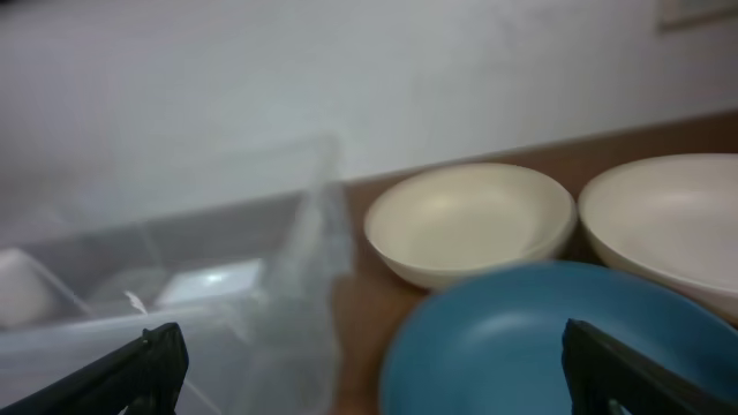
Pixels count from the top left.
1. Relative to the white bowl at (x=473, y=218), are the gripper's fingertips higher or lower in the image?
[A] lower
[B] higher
A
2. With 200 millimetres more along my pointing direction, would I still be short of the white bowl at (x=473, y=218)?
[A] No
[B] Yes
B
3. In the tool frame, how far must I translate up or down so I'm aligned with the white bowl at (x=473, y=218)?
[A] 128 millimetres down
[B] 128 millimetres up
A
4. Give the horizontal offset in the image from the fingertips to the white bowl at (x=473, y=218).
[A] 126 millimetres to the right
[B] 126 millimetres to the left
A
